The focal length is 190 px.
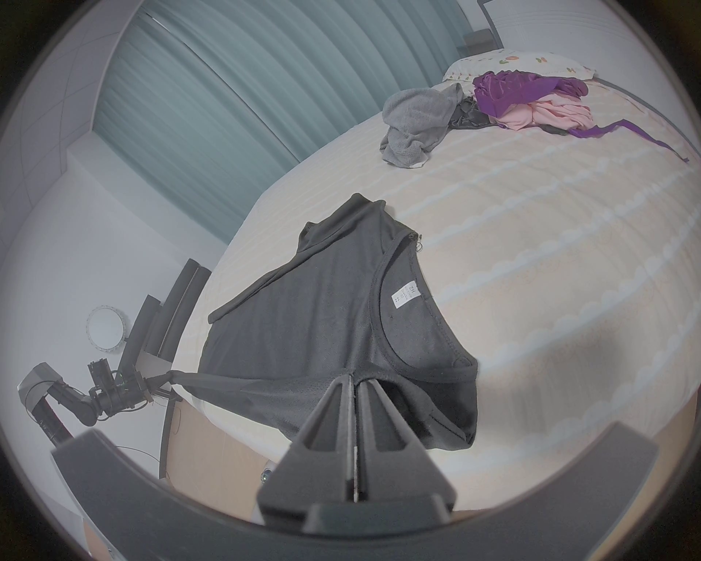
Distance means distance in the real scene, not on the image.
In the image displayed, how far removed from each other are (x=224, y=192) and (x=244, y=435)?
89.89 inches

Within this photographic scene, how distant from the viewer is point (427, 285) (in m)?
0.198

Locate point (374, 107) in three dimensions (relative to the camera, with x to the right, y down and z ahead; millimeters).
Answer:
(177, -1258, 1075)

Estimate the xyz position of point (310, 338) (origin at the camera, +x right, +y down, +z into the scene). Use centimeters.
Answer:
(-5.3, 7.7, 24.7)

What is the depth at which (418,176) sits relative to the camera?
0.309 metres

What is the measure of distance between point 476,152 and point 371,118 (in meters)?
0.955

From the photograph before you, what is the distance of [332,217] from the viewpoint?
1.126ft

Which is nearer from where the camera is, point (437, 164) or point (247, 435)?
point (247, 435)

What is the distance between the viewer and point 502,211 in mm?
182

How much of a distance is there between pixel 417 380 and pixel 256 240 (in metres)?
0.744

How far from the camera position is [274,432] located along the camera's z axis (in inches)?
7.62

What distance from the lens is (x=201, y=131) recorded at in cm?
115.3

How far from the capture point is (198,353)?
49.5 centimetres

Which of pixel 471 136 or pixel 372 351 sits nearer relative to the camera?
pixel 372 351

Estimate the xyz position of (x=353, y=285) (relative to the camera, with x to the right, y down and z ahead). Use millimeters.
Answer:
(4, 6, 253)

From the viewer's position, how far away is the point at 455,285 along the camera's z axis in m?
0.179

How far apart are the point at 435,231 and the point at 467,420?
0.207m

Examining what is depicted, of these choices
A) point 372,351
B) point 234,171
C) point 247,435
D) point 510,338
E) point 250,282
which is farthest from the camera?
point 234,171

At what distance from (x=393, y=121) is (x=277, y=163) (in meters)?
1.550

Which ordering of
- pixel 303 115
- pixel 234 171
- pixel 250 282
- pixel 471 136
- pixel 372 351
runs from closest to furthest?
pixel 372 351 → pixel 471 136 → pixel 250 282 → pixel 303 115 → pixel 234 171

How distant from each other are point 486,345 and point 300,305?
25.5 centimetres

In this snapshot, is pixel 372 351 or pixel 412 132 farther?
pixel 412 132

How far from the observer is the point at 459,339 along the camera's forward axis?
0.151 meters
